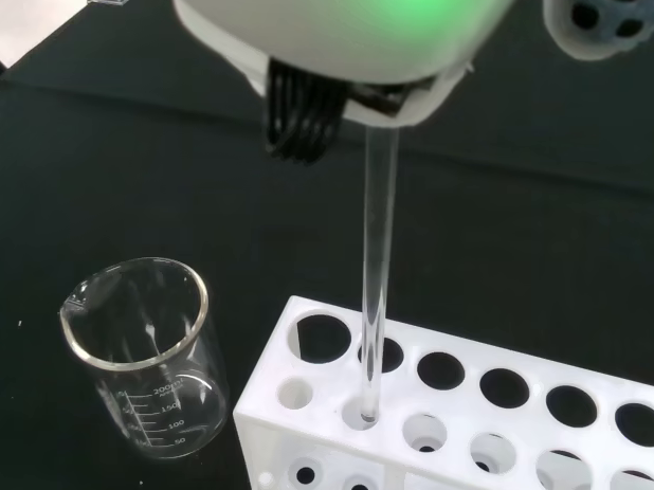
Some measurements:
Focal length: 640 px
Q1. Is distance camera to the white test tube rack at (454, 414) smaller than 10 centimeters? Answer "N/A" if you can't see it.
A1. No

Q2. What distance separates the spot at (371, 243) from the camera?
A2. The spot at (371, 243) lies at roughly 19.0 centimeters from the camera.

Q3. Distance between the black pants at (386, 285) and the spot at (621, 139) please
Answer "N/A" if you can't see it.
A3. N/A

